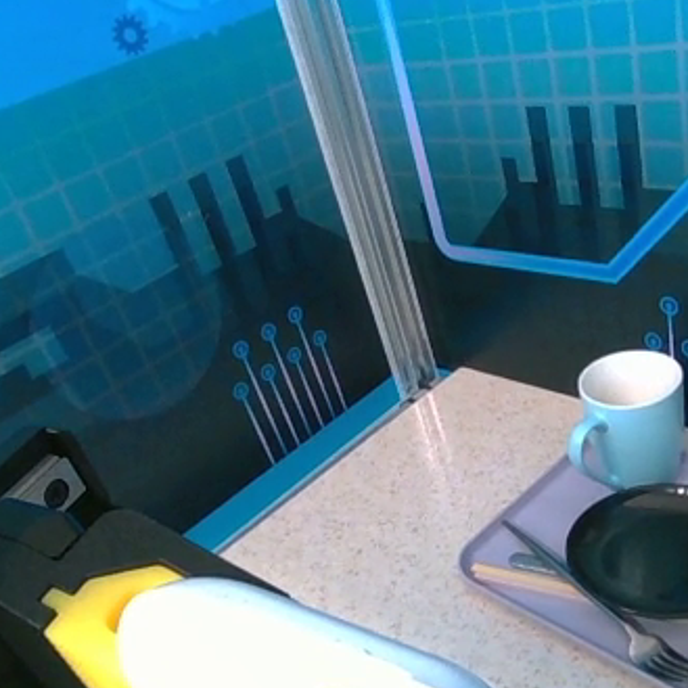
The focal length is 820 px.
1. quick q: the black plate seen at 668,548 or the pale blue mug seen at 626,417, which is smaller in real life?
pale blue mug
2. To bring the black plate seen at 668,548 to the lilac tray seen at 500,555, is the motion to the right or to the left in the image?
left
3. quick one: does the lilac tray seen at 500,555 move right or left to get to the pale blue mug seen at 626,417?
right
4. Where is the pale blue mug seen at 626,417 vertically in the frame compared to the lilac tray seen at 500,555, up or down?
up
5. In the frame, which way do you look from the black plate seen at 668,548 to find the pale blue mug seen at 626,417: down or up?
up
